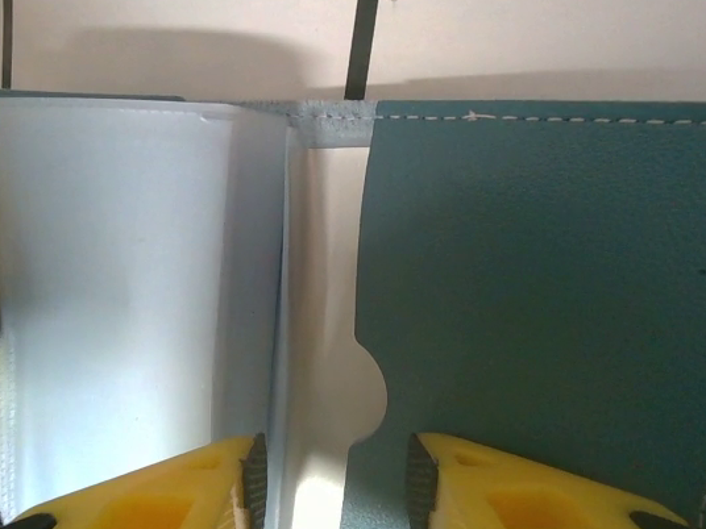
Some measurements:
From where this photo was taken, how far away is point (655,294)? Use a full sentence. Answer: From where the picture was taken, point (655,294) is about 77 millimeters away.
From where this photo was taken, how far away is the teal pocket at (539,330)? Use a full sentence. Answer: From where the picture was taken, the teal pocket at (539,330) is about 84 millimeters away.
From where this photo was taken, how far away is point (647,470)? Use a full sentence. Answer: From where the picture was taken, point (647,470) is about 80 millimeters away.
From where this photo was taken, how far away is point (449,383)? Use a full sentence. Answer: From where the picture was taken, point (449,383) is about 90 millimeters away.
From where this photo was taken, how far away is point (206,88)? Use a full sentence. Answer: From where the picture was taken, point (206,88) is about 106 millimeters away.
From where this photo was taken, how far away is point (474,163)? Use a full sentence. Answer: From where the picture was taken, point (474,163) is about 85 millimeters away.
